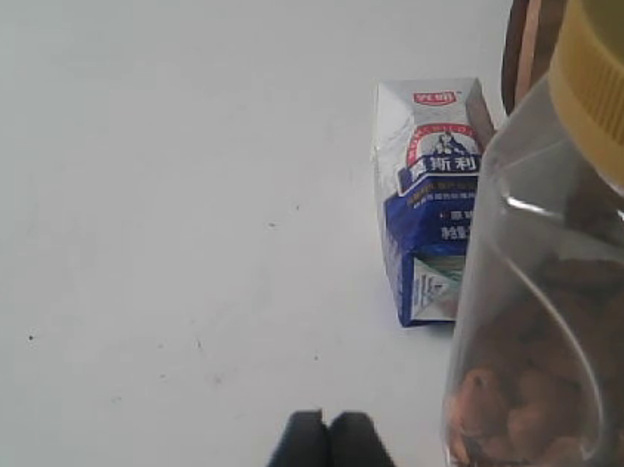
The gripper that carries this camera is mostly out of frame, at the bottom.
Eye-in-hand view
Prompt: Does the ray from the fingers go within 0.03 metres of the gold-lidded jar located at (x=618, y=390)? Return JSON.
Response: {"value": false}

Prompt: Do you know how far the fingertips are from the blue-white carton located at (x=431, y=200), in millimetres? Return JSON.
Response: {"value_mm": 148}

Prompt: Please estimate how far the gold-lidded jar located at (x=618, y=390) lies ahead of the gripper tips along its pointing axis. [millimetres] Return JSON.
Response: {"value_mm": 29}

